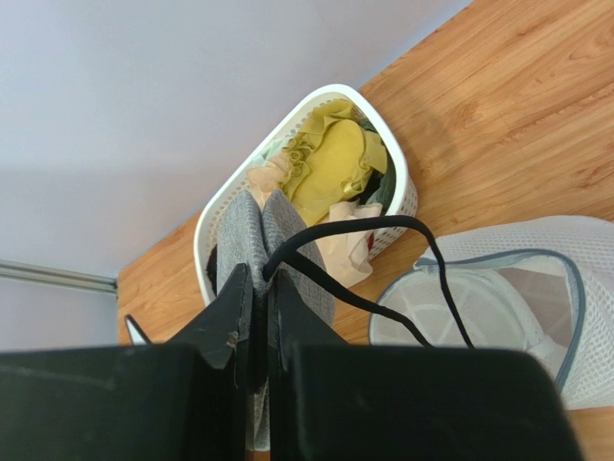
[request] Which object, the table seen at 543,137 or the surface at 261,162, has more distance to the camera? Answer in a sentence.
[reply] The farther one is the surface at 261,162.
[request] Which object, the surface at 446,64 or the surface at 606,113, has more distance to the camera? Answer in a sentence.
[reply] The farther one is the surface at 446,64.
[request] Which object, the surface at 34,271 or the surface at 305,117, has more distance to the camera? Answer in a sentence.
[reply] The farther one is the surface at 34,271.
